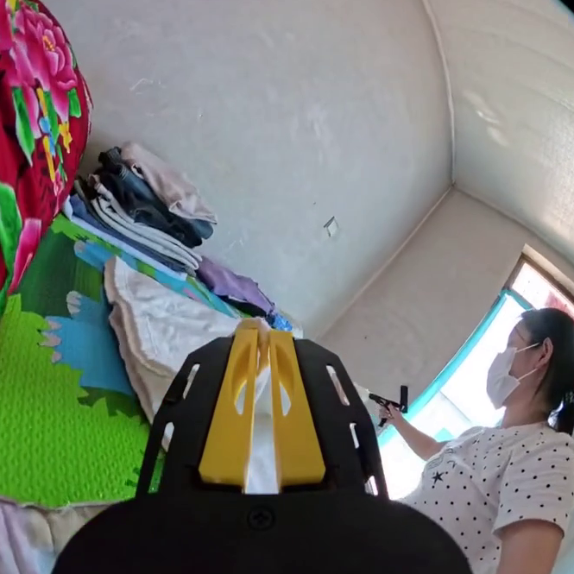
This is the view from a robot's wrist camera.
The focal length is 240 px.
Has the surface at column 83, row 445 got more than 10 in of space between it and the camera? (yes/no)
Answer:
no
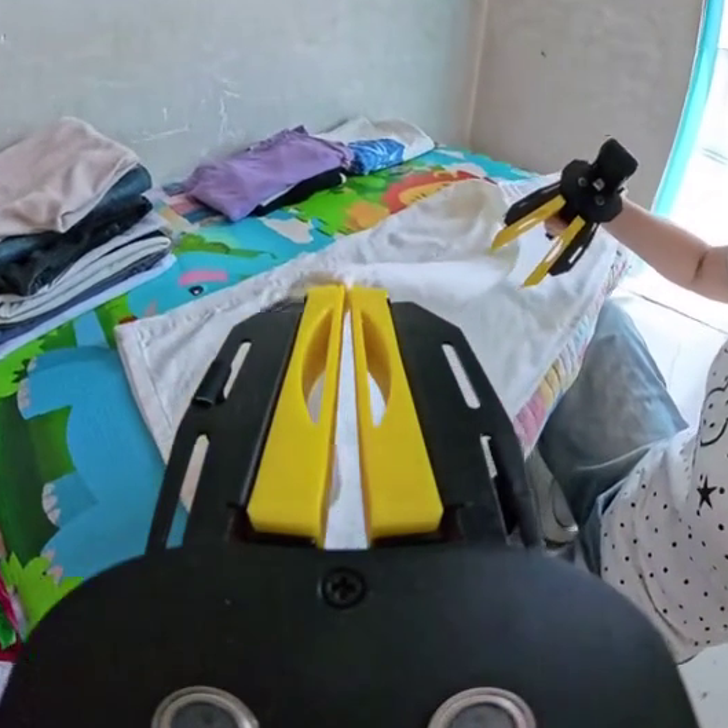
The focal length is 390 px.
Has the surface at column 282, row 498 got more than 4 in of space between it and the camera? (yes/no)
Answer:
no
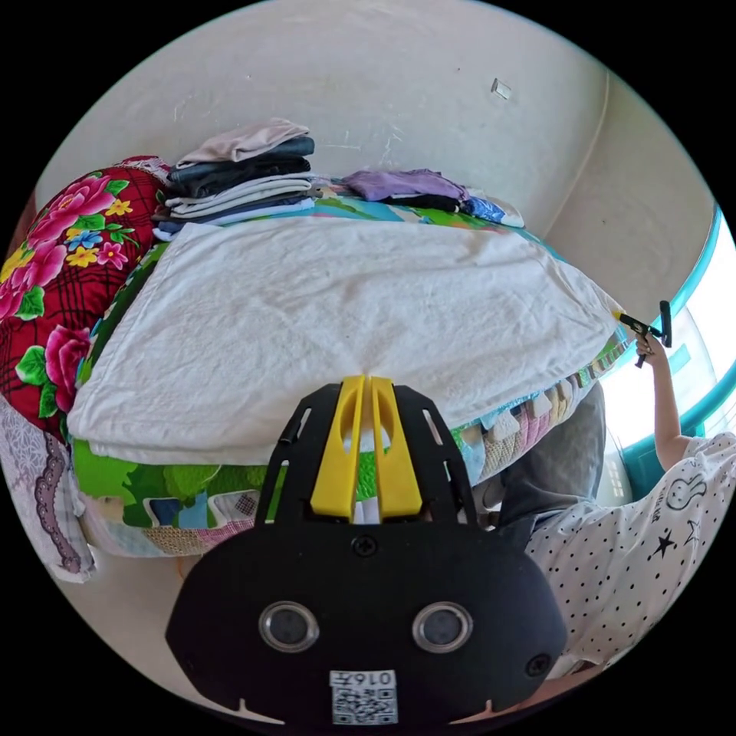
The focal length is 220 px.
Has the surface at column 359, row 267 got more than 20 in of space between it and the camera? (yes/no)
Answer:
no
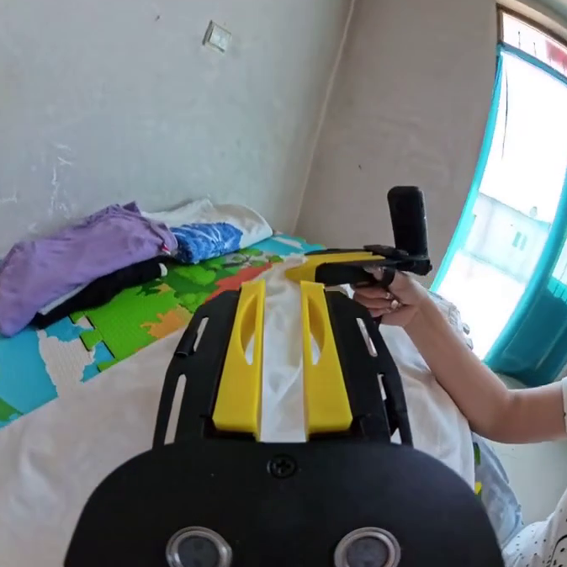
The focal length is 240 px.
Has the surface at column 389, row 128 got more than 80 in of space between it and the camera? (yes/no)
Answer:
no
